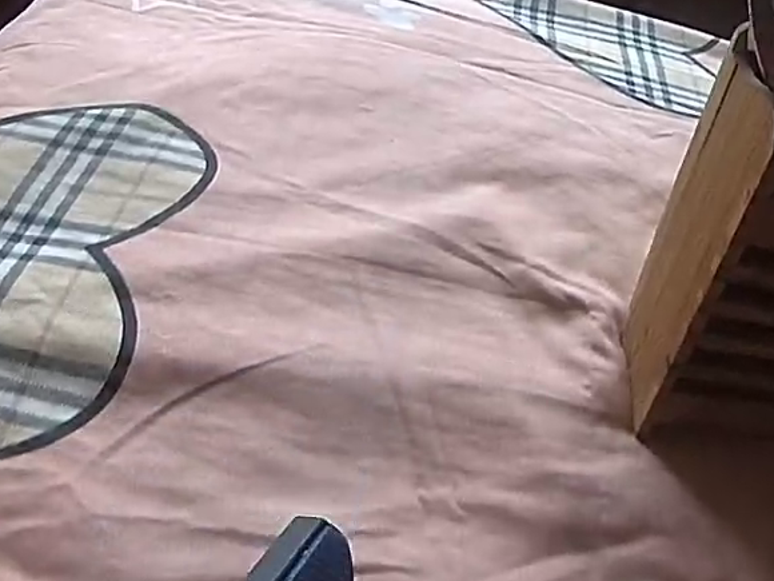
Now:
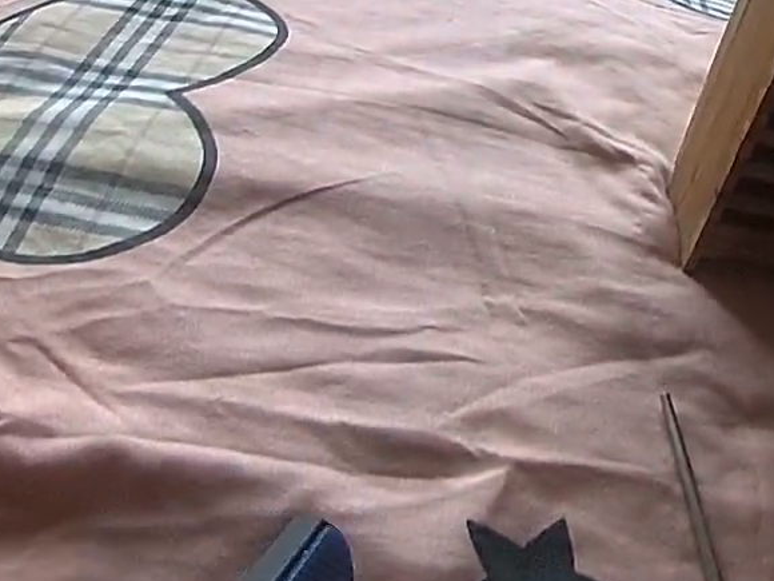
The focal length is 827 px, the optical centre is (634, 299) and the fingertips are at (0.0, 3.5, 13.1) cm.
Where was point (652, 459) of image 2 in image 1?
out of view
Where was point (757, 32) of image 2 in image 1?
[712, 190]
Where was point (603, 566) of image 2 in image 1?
out of view
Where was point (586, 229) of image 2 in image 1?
[530, 399]
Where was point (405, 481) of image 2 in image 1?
out of view
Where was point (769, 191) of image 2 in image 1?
[726, 360]
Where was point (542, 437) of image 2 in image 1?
out of view
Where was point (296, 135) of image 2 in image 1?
[221, 299]
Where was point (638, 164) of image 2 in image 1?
[589, 311]
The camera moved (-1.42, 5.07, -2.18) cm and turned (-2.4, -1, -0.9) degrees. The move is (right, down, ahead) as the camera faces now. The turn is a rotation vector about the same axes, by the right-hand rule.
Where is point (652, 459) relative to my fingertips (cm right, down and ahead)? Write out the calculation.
Same point in image 1: out of view, so can't triangulate
Depth ≈ 25.5 cm
Right of the camera = (x - centre x) × depth / focal length = (652 - 634) × 25.5 / 827 = 0.6 cm
Down from the camera = (y - centre y) × depth / focal length = (459 - 299) × 25.5 / 827 = 4.9 cm
From the fingertips = (right, down, depth) - fingertips = (0.6, 4.9, 25.5) - (0.0, 3.5, 13.1) = (0.6, 1.4, 12.4) cm
Would closing now pinch that exact spot? no
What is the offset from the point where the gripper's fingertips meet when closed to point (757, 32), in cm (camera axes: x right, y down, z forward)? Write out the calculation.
Same point in image 1: (712, 190)
Lens distortion: too large to triangulate
Depth ≈ 29.5 cm
Right of the camera ≈ 4.6 cm
Down from the camera ≈ -10.0 cm
From the fingertips = (right, down, depth) - fingertips = (4.6, -10.0, 29.5) - (0.0, 3.5, 13.1) = (4.6, -13.5, 16.4) cm
Would closing now pinch that exact spot? no
